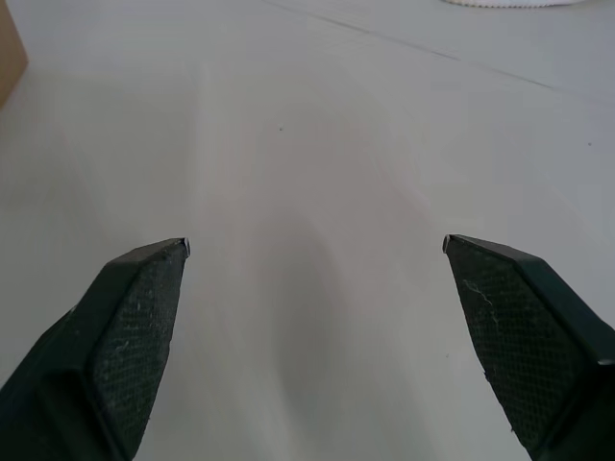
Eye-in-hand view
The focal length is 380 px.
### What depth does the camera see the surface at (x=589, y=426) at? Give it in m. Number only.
0.058

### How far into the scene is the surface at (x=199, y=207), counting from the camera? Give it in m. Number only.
0.153

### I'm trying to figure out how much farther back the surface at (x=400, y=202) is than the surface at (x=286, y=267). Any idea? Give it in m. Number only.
0.030

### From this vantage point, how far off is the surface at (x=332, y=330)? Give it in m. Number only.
0.127

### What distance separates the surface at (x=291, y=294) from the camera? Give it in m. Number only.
0.134

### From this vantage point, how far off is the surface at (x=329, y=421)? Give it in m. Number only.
0.109

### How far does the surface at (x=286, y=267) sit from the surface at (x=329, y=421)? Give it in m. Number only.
0.054

